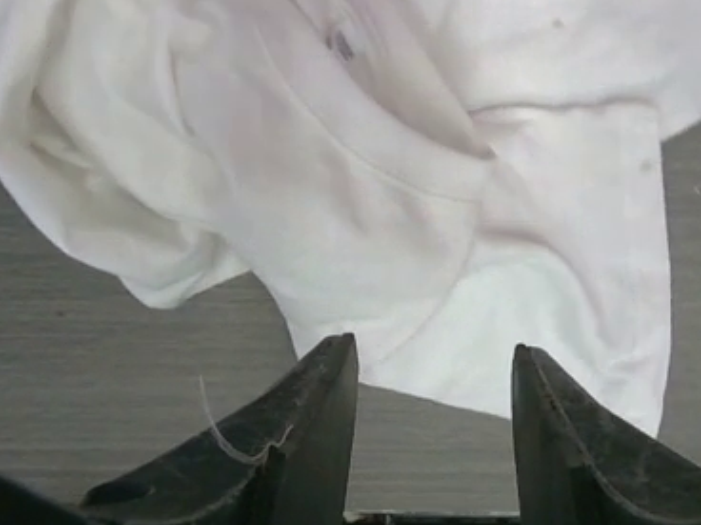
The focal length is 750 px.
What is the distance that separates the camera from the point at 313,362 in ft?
0.424

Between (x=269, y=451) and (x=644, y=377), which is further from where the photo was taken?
(x=644, y=377)

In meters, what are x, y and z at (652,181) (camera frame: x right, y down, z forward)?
(0.140, -0.038, 0.334)

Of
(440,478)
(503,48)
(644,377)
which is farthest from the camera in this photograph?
(440,478)

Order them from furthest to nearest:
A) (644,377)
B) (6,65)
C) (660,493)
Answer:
(644,377) → (6,65) → (660,493)

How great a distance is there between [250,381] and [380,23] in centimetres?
18.6

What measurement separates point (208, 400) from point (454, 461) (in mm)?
128

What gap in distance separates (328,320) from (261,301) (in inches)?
2.69

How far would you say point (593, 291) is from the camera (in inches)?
13.65

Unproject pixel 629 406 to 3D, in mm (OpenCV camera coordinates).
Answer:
(140, 72, 360)

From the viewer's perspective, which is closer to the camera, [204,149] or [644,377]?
[204,149]

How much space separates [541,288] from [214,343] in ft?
0.531

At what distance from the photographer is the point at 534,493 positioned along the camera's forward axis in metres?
0.108

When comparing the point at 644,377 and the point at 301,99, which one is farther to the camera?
the point at 644,377

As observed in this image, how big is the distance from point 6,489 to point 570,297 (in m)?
0.327

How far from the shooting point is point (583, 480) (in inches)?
3.06

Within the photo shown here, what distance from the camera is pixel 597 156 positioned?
33.3 centimetres

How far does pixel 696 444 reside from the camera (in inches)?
14.39

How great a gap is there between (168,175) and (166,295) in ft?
0.247

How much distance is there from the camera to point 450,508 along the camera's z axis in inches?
15.19

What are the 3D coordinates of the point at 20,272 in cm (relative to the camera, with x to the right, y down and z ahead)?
(-15.7, 0.5, 37.8)

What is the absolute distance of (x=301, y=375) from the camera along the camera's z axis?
12.2 centimetres

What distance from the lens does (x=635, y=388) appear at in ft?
1.174
